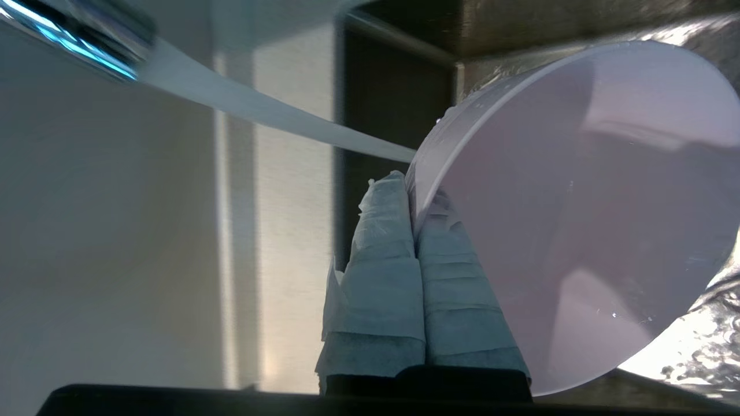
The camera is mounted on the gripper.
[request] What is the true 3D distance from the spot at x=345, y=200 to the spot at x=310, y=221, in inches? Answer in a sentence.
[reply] The spot at x=310, y=221 lies at a distance from the spot at x=345, y=200 of about 1.9 inches.
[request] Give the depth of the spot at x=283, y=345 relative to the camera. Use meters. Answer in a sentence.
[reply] The depth of the spot at x=283, y=345 is 0.486 meters.
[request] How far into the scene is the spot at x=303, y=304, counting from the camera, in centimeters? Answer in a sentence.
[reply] Seen from the camera, the spot at x=303, y=304 lies at a depth of 45.1 centimeters.
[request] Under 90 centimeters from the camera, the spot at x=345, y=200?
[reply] Yep
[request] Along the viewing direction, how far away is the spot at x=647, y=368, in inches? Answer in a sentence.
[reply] The camera is separated from the spot at x=647, y=368 by 15.6 inches.
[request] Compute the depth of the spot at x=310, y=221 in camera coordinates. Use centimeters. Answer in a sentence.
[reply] The spot at x=310, y=221 sits 42.9 centimeters from the camera.
